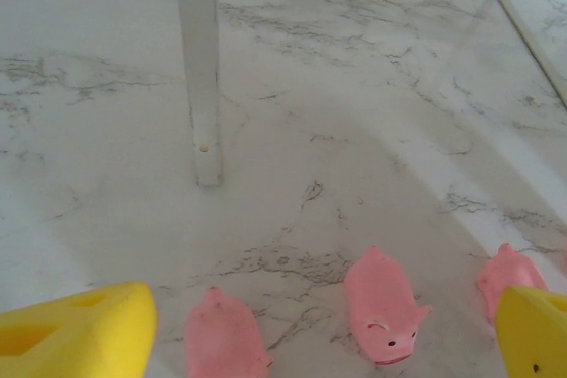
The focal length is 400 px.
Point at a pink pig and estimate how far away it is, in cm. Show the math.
Pixel: (228, 360)
Endpoints: (187, 356), (269, 355)
Size in the image = sqrt((269 - 187)^2 + (356 - 355)^2) = 82 px
True size ≈ 3.0 cm
Depth = focal length * true size / size in the image = 400 * 3.0 / 82 = 14.6 cm
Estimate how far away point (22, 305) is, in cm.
16.2
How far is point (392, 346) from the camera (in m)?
0.167
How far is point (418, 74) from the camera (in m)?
0.295
